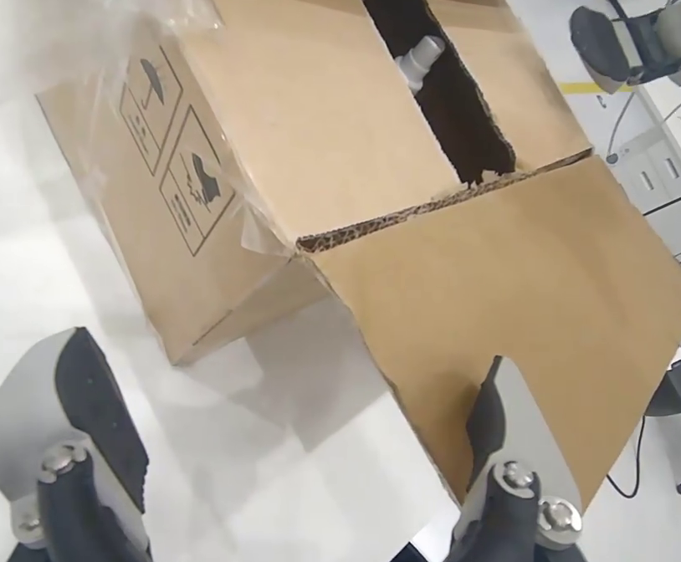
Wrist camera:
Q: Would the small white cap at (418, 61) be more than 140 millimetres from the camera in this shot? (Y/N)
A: Y
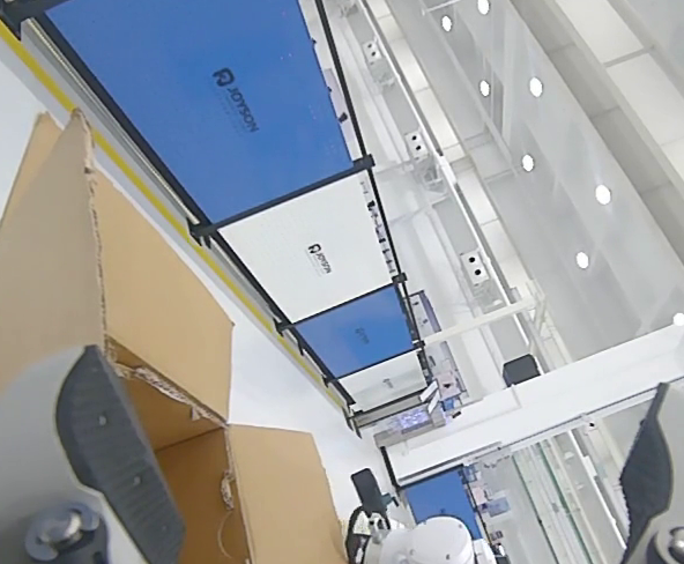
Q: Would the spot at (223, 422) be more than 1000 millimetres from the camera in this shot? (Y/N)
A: N
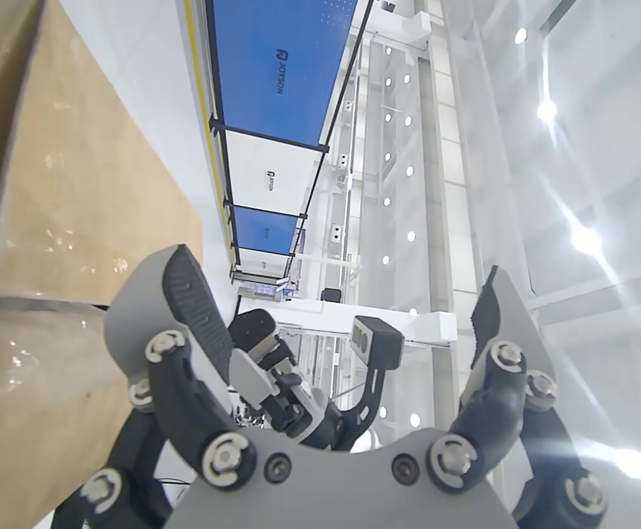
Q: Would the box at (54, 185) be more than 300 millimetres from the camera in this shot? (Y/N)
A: N
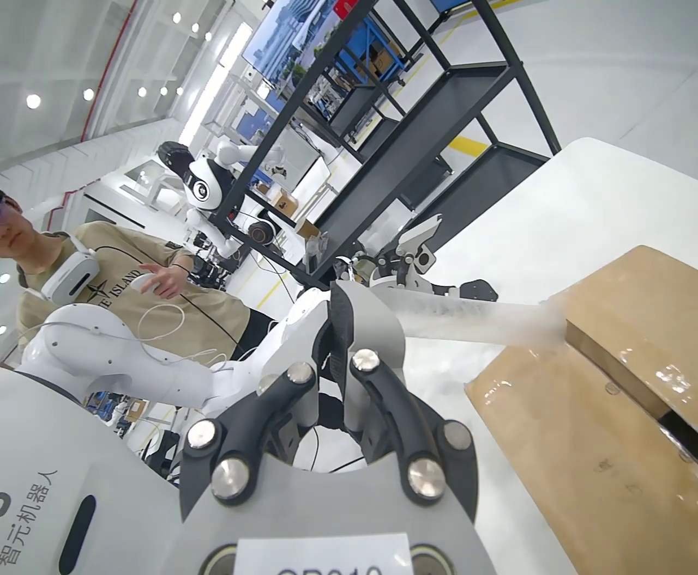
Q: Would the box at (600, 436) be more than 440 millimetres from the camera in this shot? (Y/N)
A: N
